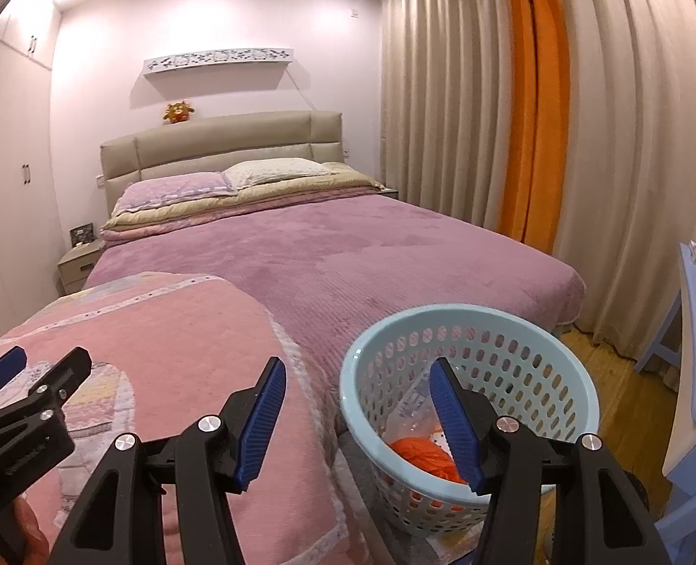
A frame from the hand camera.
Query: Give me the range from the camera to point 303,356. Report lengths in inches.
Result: ~11.4 inches
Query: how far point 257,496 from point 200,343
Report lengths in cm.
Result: ~17.2 centimeters
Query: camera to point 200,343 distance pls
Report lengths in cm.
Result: ~27.9 centimeters
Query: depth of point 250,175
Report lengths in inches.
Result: ~63.9 inches
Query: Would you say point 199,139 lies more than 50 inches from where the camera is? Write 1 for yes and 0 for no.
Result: 1
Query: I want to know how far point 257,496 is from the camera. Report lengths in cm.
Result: ~15.2 centimeters
